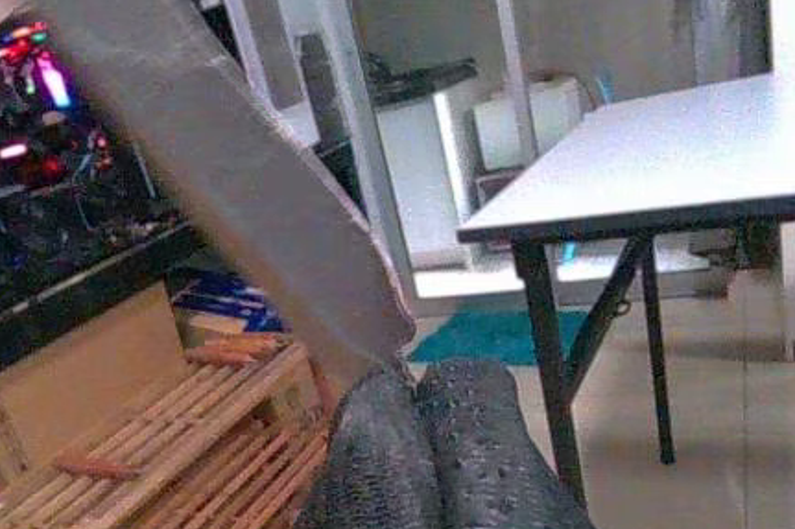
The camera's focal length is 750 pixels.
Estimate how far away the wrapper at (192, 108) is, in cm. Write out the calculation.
Physical size ≈ 1.6 cm
Opposite edges: (142, 150), (235, 73)
Size in the image = √((235 − 142)² + (150 − 73)²) = 121 px
Depth = focal length × physical size / size in the image = 750 × 1.6 / 121 = 9.9 cm
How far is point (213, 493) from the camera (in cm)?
130.1
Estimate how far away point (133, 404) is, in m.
1.234
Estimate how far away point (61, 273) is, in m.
1.228
